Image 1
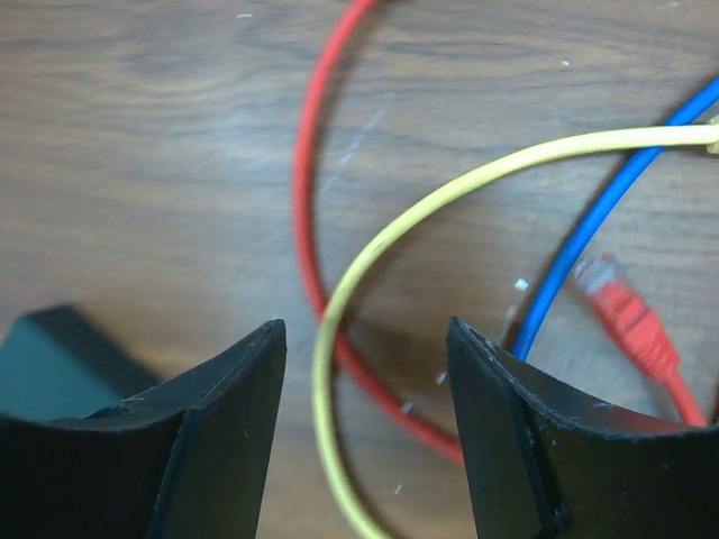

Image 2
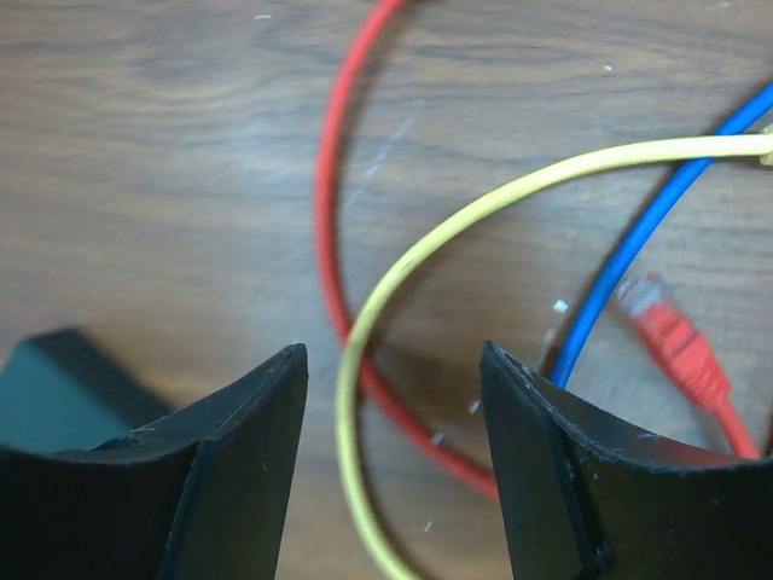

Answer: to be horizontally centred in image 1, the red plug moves left.
